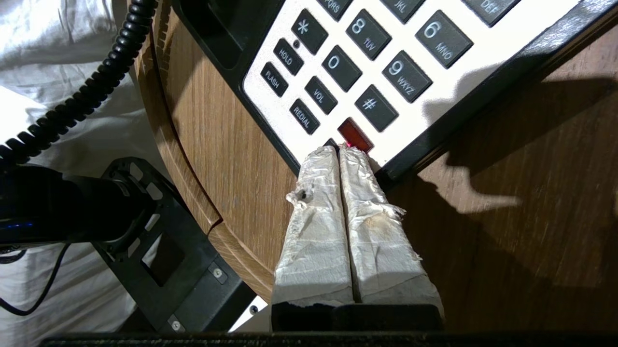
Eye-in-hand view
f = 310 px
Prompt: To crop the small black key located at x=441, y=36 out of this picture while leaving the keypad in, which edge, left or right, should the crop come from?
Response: Right.

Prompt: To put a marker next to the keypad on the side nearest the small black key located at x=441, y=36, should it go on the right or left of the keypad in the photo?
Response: Right.

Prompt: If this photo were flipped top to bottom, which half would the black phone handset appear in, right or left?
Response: Left.

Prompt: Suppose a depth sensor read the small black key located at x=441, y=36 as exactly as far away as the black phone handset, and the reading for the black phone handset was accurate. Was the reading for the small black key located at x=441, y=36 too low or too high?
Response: Too high.

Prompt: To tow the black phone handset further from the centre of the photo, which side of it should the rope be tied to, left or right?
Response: Left.

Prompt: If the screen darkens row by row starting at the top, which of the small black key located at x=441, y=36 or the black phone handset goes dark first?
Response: The small black key.

